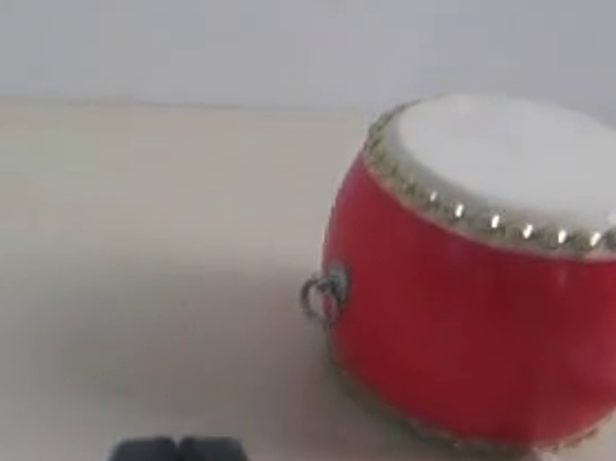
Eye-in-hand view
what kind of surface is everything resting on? a plain, pale tabletop
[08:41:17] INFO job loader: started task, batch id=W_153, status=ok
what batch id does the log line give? W_153
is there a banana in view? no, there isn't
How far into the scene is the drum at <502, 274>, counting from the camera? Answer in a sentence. Relative to the camera, the drum at <502, 274> sits at a depth of 0.395 m.
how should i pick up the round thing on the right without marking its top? hold it by the sides
